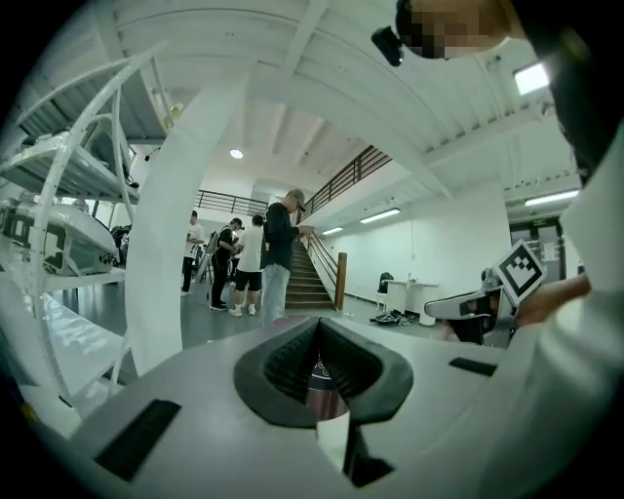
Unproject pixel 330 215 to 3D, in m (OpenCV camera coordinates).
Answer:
(0.420, -0.939, 4.242)

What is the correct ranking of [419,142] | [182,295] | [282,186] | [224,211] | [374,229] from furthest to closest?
[282,186] → [224,211] → [374,229] → [182,295] → [419,142]

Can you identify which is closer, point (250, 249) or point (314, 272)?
point (250, 249)

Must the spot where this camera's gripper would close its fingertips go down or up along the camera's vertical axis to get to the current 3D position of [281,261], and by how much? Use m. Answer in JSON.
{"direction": "down", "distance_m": 0.068}

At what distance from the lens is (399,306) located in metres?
2.66

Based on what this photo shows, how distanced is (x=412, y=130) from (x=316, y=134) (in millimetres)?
4694

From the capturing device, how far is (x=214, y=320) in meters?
1.76

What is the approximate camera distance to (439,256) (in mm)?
2392

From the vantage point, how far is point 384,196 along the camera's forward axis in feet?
9.51

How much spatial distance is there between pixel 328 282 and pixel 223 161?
650.7 cm

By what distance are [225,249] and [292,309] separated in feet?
5.43

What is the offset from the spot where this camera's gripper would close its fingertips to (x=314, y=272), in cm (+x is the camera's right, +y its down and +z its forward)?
(-4.4, 64.9, 402.7)

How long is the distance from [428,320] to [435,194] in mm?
2526

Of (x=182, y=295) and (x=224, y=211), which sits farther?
(x=224, y=211)

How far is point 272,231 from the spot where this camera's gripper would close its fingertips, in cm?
118.9

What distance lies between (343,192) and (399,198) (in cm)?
135.4

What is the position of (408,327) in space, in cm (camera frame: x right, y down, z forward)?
(154.9, 135.1, 205.2)

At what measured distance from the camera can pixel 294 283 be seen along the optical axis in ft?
11.55

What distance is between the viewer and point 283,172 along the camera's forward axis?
6.50 metres

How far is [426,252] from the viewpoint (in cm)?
264.8

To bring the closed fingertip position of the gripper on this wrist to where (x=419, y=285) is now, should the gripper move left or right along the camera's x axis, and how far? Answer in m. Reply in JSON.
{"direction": "right", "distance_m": 1.938}

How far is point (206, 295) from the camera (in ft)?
8.98

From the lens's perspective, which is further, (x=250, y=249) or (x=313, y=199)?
(x=313, y=199)

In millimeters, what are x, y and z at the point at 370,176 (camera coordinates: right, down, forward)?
(1116, -1436, 2702)

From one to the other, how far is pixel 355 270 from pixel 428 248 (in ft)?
7.71

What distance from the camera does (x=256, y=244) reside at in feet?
7.10

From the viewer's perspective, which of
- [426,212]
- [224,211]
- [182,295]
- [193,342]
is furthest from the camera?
[224,211]
